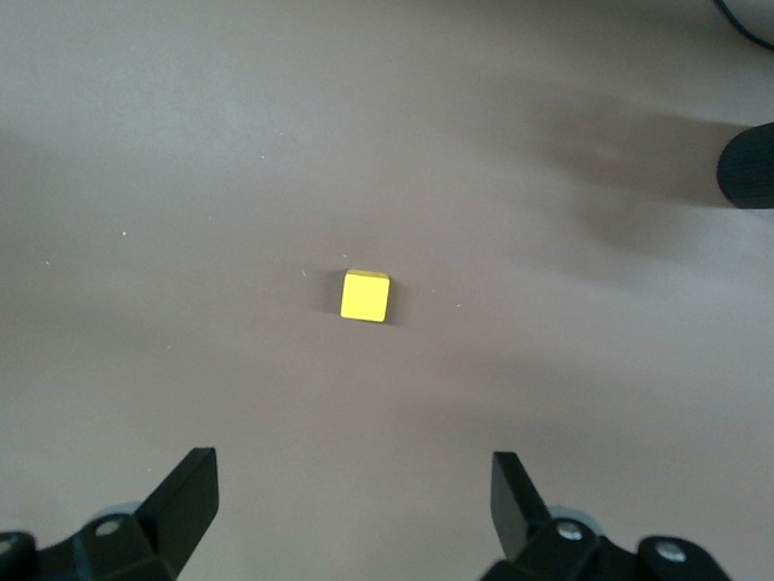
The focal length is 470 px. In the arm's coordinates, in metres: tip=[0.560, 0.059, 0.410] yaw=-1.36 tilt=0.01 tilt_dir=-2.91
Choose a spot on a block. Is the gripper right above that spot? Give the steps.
Block: pixel (367, 289)
Spot straight below the gripper: (377, 304)
Gap right in the image: about -0.011 m
Gap up in the image: about 0.017 m
Image right, in the arm's axes = (cos(yaw), sin(yaw)) = (cos(-1.36), sin(-1.36)) = (0.209, -0.978)
Image up, in the arm's axes = (-sin(yaw), cos(yaw)) = (0.978, 0.209)
Move = gap right * image right + gap up * image up = -0.011 * (0.209, -0.978) + 0.017 * (0.978, 0.209) = (0.014, 0.014) m
New position = tip + move = (0.560, 0.059) + (0.014, 0.014) = (0.574, 0.073) m
Length of the move = sqrt(0.014^2 + 0.014^2) = 0.01980 m
Lined up (within 0.02 m)? 0.01980 < 0.02, so yes
